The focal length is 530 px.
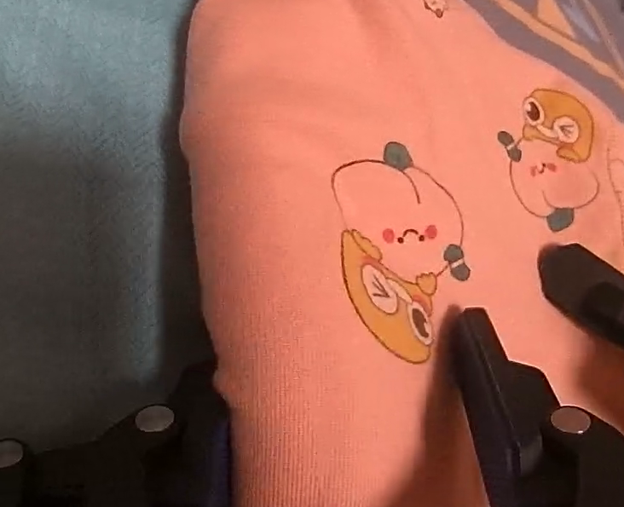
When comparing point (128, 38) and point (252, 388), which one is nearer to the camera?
point (252, 388)

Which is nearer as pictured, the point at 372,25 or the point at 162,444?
the point at 162,444

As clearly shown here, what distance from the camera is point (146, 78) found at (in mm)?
110

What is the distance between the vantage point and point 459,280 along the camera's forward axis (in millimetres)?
119

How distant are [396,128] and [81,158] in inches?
2.73

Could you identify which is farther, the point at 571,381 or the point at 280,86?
the point at 571,381

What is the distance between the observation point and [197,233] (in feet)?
0.319

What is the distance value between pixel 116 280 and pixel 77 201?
0.69 inches

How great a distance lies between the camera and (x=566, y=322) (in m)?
0.141

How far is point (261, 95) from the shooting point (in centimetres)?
9.8

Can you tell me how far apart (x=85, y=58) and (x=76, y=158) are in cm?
2.3

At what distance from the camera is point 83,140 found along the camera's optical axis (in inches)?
3.92

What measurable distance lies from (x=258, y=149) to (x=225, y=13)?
0.112ft

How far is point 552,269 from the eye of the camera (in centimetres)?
14.1

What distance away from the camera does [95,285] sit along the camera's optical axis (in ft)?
0.315

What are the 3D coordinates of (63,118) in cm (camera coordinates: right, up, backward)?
(-5.2, 2.6, -9.8)

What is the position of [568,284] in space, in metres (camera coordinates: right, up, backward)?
(0.073, -0.010, -0.139)

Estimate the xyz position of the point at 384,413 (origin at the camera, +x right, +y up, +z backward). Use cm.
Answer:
(1.3, -3.0, -9.3)

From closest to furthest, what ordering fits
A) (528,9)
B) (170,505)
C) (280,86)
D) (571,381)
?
(170,505) → (280,86) → (571,381) → (528,9)

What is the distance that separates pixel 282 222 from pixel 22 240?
5.0cm

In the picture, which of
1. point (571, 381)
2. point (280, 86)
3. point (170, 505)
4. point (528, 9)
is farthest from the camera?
point (528, 9)

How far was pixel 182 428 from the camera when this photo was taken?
0.083 m

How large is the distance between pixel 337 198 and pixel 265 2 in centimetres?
4.7
